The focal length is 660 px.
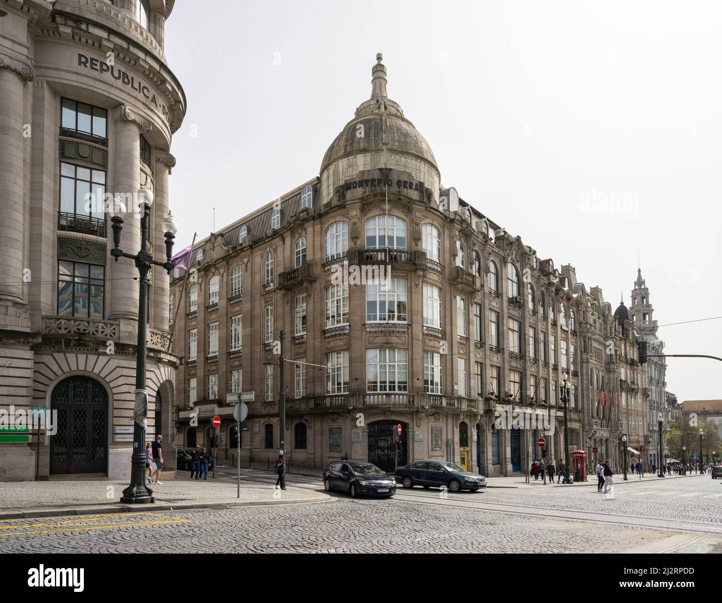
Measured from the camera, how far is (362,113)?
5172 cm

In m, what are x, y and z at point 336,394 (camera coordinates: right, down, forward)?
(-1.60, 6.13, 43.88)

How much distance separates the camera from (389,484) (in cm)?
2600

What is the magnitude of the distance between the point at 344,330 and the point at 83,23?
23.5 meters

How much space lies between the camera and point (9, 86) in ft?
90.7

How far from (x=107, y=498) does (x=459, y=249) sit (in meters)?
35.5

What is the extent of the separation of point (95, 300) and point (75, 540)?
64.8 feet

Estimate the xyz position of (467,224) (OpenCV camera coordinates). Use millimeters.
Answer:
(8121, -5821, 50438)

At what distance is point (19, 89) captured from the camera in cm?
2803

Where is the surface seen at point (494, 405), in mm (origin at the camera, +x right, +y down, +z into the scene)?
(10391, 8113, 51875)

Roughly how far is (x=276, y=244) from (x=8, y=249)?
2693 centimetres

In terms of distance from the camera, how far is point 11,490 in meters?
21.7

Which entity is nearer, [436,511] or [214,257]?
[436,511]

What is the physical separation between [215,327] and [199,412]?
25.0 ft

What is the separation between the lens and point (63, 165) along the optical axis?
30203 mm

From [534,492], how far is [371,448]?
12132 mm

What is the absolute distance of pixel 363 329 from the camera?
4369cm

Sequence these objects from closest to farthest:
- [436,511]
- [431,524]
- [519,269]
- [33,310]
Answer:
[431,524]
[436,511]
[33,310]
[519,269]

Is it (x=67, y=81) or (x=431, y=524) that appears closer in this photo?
(x=431, y=524)

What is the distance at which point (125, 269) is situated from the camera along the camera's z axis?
30719mm

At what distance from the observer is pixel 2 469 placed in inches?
1006

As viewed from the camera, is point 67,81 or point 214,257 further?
point 214,257

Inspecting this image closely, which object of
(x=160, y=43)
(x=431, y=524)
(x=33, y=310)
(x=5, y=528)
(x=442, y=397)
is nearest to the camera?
(x=5, y=528)
